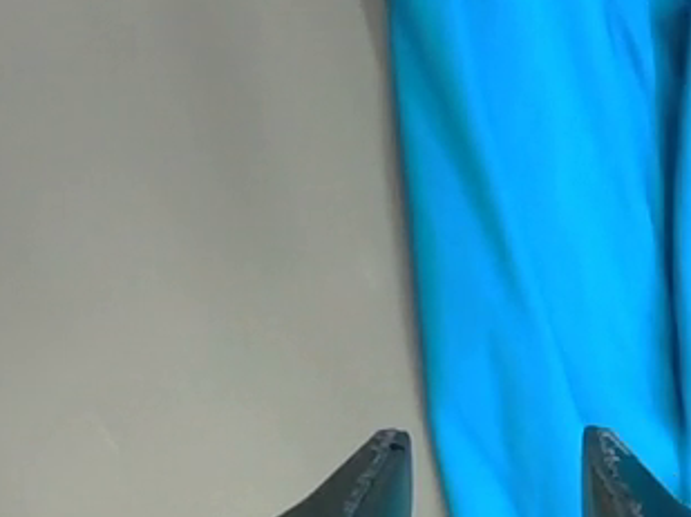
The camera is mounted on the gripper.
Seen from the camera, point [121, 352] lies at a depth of 25 centimetres.
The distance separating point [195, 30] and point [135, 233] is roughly 6 centimetres.
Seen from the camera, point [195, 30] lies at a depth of 25 centimetres.
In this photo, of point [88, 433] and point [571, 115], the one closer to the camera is point [88, 433].
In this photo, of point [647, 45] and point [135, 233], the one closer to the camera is point [135, 233].
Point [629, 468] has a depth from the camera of 11 centimetres.
